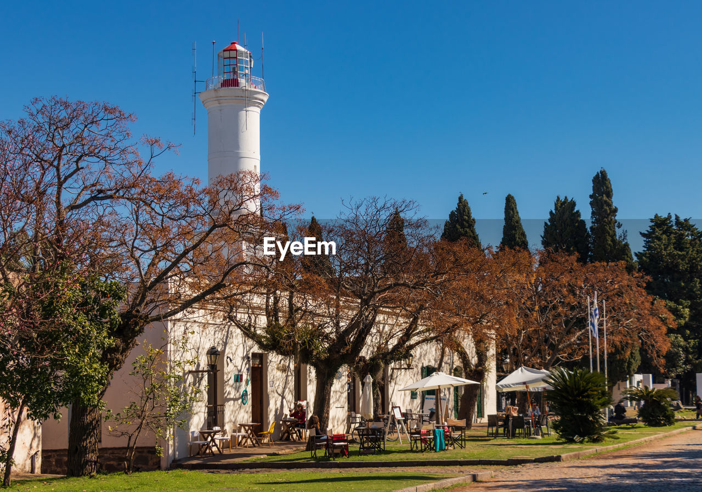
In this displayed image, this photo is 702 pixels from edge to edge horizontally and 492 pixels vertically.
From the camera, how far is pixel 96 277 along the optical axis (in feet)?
49.1

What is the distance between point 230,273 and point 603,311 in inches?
1009

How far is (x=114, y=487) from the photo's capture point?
1320 centimetres

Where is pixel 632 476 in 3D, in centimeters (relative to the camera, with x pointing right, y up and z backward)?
(521, -427, -1339)

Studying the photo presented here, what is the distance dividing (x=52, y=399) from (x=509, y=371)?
2949cm

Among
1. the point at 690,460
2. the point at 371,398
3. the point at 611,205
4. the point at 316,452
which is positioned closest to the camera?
the point at 690,460

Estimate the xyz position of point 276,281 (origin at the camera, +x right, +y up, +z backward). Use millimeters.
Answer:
(-1912, -910, -18625)

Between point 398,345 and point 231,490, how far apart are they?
12.6 metres

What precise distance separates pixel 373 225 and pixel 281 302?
3.65 meters

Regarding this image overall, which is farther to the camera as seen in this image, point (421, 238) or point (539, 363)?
point (539, 363)

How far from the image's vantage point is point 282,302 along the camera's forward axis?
2175 centimetres

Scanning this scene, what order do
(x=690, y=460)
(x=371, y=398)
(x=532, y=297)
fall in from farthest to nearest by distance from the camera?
(x=532, y=297), (x=371, y=398), (x=690, y=460)

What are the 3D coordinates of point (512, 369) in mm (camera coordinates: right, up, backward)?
(8466, -6482, -37938)

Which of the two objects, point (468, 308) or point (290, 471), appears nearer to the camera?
point (290, 471)

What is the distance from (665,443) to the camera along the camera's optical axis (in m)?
22.2

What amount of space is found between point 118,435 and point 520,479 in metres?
10.5

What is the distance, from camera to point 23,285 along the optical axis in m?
14.8

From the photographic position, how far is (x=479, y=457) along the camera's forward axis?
17.6 metres

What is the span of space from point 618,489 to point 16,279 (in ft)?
42.0

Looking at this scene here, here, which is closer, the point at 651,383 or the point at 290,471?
the point at 290,471

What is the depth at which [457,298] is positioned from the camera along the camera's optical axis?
77.1 feet

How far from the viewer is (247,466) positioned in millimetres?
17906

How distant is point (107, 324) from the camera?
15016mm
